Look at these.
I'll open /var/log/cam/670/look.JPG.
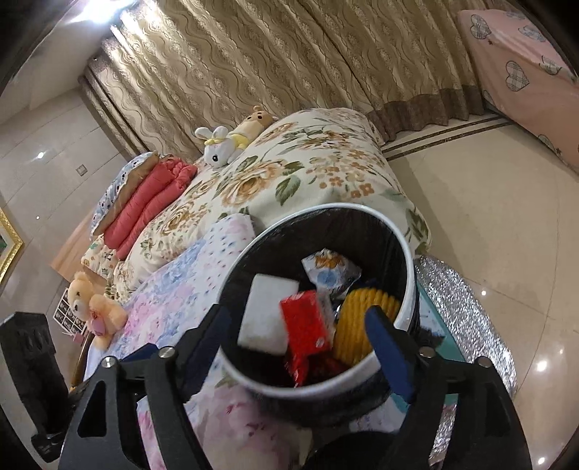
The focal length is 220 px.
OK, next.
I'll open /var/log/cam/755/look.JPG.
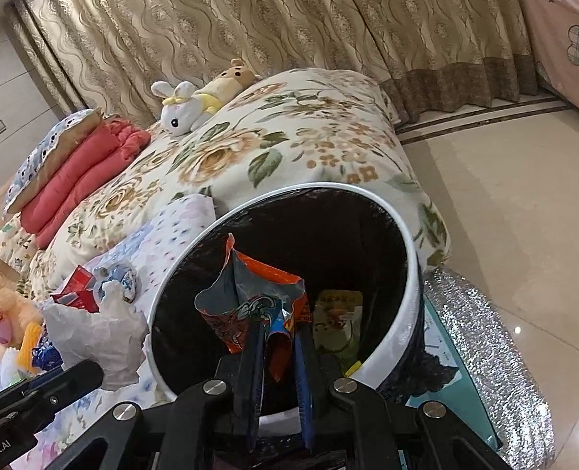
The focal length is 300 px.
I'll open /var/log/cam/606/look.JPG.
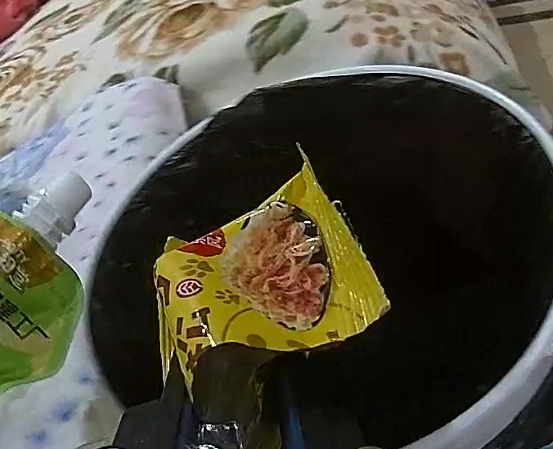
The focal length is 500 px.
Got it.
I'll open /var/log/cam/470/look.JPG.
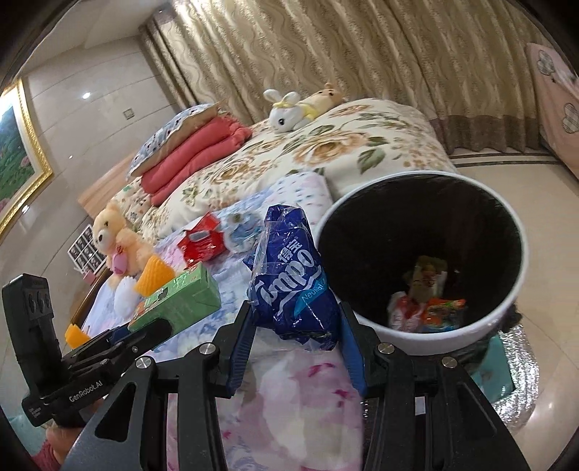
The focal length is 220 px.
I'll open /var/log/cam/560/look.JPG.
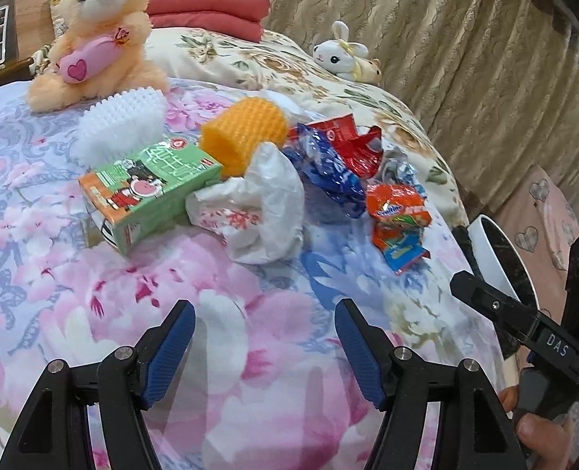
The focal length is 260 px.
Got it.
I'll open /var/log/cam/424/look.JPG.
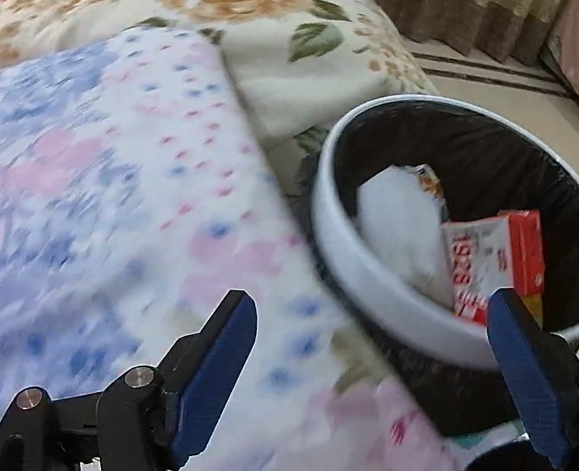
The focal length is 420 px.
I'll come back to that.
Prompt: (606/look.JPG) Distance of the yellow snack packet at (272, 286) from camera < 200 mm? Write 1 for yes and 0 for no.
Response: 1

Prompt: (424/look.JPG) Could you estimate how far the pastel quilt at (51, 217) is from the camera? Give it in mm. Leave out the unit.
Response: 226

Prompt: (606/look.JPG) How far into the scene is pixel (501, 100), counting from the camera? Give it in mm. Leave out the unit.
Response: 193

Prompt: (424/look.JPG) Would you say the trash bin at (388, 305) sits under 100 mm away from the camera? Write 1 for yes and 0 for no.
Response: 0

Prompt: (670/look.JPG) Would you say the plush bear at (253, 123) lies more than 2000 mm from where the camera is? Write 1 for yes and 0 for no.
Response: 0

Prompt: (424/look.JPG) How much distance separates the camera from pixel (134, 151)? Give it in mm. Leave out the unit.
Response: 268

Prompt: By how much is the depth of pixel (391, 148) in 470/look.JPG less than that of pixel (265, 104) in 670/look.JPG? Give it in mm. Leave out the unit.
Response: 853

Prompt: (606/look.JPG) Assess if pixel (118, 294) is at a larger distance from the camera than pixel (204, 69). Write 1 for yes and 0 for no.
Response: 0

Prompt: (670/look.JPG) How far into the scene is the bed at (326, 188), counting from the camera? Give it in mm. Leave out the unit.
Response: 410

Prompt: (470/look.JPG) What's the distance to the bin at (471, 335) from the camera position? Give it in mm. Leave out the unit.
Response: 95

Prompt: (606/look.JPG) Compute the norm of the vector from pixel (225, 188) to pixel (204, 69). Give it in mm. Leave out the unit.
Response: 223

